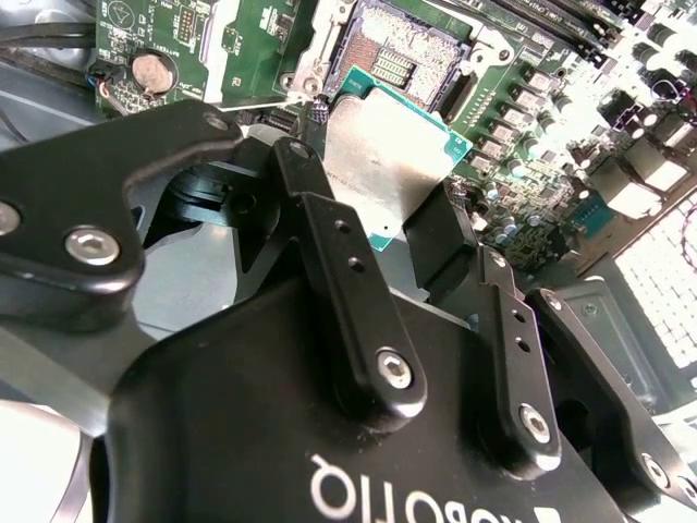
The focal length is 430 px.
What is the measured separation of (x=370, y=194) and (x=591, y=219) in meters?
0.190

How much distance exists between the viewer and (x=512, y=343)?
0.304 ft

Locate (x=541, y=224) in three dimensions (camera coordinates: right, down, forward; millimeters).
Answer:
(130, -23, 285)

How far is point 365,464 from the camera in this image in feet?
0.205

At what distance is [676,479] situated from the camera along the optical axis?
0.291ft

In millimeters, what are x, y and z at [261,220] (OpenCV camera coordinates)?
(-23, -11, 121)

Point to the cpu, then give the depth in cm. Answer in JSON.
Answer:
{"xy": [380, 153], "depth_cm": 14.6}

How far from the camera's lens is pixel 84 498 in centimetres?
29.0

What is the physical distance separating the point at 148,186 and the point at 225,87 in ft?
0.544

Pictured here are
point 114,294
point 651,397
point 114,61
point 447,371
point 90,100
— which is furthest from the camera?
point 90,100

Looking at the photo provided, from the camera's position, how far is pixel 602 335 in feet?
0.748

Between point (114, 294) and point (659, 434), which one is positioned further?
point (659, 434)

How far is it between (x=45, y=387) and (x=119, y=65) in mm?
211

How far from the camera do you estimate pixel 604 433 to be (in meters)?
0.098

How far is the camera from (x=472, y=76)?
218 mm

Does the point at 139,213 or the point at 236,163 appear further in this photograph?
the point at 236,163

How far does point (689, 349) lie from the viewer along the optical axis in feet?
0.655

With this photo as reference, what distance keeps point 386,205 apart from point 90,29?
0.189m
